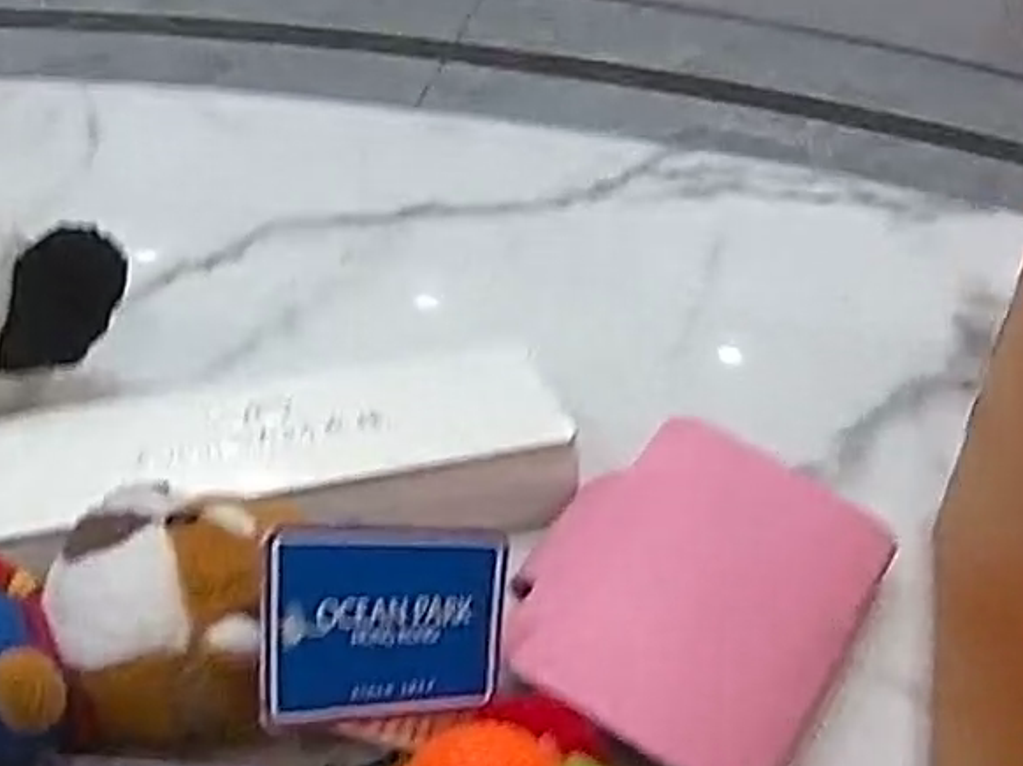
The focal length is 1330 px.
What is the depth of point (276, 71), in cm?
137.0
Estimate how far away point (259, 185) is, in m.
0.467
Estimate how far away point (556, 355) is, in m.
0.398
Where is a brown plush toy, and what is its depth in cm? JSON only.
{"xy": [152, 635], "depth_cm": 25.6}
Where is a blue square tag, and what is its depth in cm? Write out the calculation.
Location: (384, 624)
Endpoints: (380, 719), (384, 535)
Size in pixels = √((384 − 380)² + (719 − 535)²) = 184 px
Actual size ≈ 3.7 cm
Distance from the camera = focal length × actual size / size in pixels = 1330 × 3.7 / 184 = 26.7 cm
